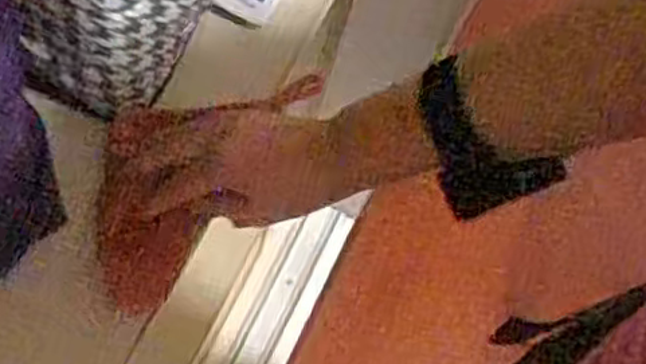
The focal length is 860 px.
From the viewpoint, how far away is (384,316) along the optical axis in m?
1.268

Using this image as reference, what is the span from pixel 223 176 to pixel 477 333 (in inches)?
32.12

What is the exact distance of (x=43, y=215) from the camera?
55.4cm

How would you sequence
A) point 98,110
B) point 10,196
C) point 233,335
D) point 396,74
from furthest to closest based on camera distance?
point 233,335, point 396,74, point 98,110, point 10,196

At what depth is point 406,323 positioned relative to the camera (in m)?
1.275

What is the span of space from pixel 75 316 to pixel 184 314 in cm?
63.1

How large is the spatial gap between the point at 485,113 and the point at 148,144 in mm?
214

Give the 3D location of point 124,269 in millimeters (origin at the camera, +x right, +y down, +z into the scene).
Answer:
(-130, 57, 556)

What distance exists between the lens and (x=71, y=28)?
0.511m

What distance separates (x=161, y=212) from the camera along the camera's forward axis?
552 millimetres

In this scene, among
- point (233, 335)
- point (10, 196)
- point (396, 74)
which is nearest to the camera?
point (10, 196)

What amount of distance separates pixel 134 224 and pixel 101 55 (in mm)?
111

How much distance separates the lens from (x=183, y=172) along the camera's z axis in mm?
550

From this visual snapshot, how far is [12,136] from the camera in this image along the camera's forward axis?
0.536 m

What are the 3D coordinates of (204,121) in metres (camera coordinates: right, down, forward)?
(-0.079, -0.040, 0.569)

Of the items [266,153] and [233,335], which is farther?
[233,335]

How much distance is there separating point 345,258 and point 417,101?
0.748m

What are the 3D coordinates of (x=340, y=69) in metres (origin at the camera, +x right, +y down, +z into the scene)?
(0.015, -0.105, 0.811)

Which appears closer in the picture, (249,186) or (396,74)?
(249,186)

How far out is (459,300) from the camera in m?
1.276

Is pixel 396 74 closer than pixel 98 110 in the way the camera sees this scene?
No

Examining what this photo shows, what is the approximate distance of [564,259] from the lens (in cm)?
125.0

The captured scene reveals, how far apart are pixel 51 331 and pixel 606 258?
2.965 feet
